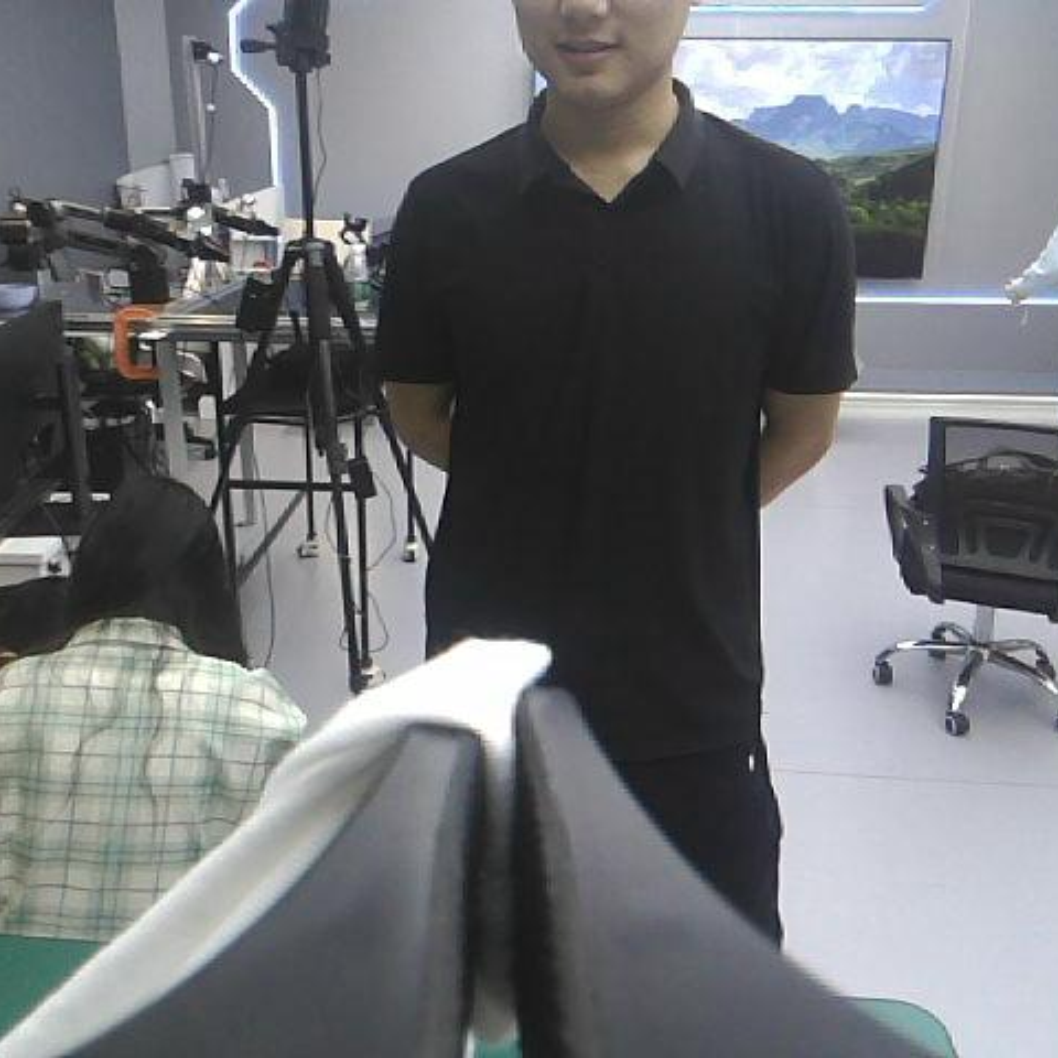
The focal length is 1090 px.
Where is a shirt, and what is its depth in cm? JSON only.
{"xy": [607, 340], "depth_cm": 101.0}
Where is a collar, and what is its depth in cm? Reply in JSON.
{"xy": [538, 164], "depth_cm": 99.5}
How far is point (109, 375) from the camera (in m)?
3.055
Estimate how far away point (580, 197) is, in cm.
98.9
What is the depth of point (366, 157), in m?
5.357
